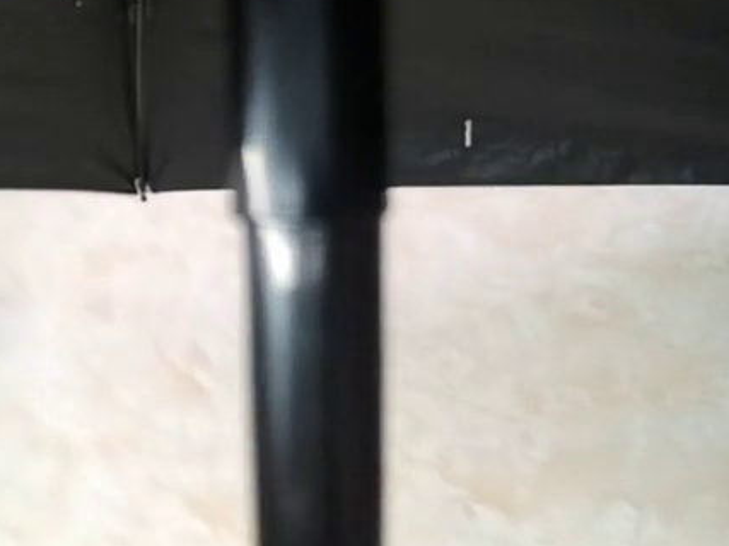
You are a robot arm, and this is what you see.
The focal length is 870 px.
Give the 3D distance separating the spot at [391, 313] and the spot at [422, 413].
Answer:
It's about 0.070 m.
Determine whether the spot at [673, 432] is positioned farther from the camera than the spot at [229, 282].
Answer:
No
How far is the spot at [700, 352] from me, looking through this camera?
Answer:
About 0.374 m from the camera.
